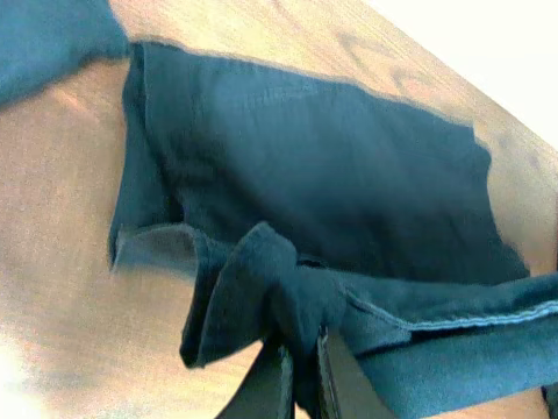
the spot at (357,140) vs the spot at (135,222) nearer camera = the spot at (135,222)
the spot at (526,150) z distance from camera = 62.7 cm
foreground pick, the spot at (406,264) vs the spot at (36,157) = the spot at (36,157)
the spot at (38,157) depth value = 28.4 cm
